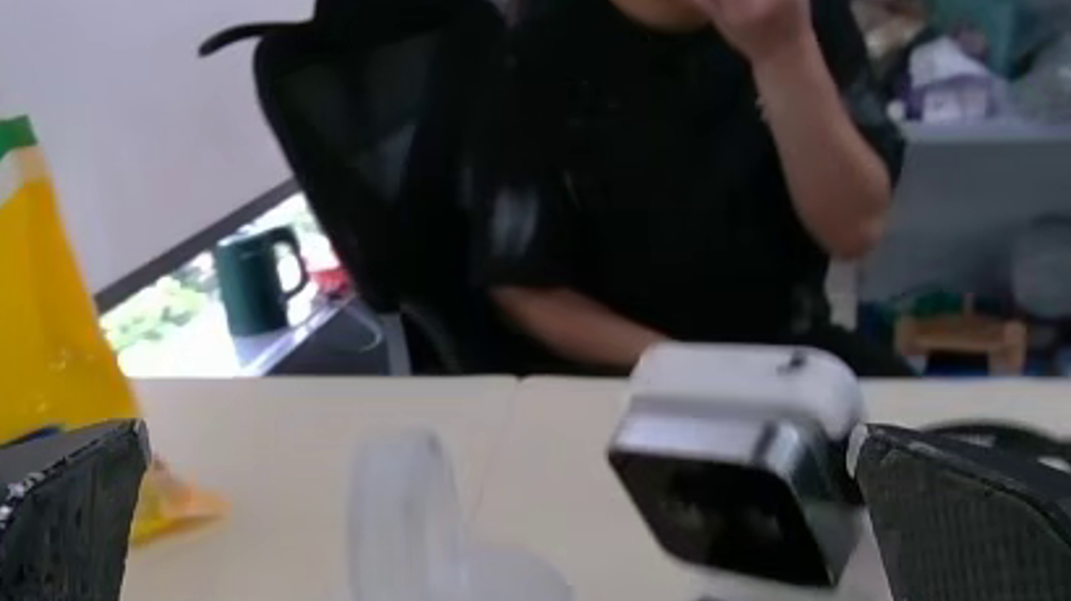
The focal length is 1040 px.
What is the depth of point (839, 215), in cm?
97.2
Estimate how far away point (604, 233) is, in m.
1.04
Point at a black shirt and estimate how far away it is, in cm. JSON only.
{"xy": [628, 168], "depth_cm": 100.4}
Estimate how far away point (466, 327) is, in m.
1.14
